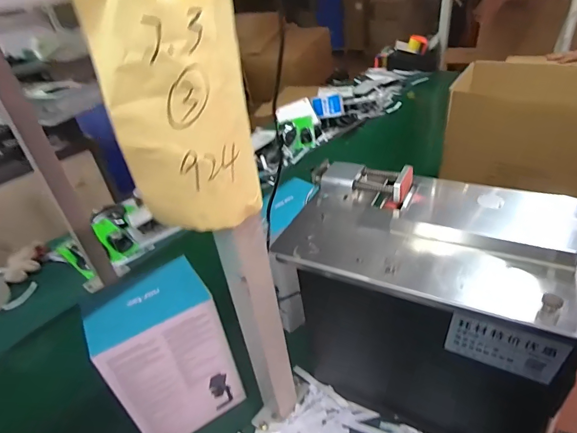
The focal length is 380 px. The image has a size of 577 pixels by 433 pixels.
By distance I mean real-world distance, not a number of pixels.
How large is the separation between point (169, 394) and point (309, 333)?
23.9 cm

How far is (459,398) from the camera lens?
1.721 ft

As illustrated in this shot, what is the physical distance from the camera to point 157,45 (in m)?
0.268

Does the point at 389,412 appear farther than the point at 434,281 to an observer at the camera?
Yes

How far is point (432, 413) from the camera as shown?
527mm

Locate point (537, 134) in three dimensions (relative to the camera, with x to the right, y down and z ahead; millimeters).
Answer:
(532, -175, 799)

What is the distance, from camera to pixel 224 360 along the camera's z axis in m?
0.548

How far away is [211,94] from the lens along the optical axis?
0.983 ft

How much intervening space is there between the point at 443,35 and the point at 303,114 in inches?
43.45

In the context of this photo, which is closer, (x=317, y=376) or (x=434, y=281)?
(x=434, y=281)

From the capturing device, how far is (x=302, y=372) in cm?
61.2

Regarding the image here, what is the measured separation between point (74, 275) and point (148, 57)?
844 mm

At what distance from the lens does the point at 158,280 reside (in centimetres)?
51.4

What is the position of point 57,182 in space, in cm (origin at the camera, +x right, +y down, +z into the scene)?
(-44.6, -6.4, 74.4)

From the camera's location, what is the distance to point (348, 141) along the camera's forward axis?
1557 millimetres

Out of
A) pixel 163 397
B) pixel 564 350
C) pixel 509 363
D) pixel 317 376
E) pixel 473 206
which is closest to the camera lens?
pixel 564 350

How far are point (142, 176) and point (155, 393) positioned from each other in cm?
33.4

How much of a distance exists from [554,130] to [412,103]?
38.52 inches

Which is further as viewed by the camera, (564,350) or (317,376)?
(317,376)

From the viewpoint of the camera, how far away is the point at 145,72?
27.3 centimetres

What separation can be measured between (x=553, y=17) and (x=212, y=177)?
2524 mm

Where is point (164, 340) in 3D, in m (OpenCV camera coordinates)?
(-0.155, 0.156, 0.470)

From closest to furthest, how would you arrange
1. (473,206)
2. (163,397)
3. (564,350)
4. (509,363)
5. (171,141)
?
1. (171,141)
2. (564,350)
3. (509,363)
4. (473,206)
5. (163,397)
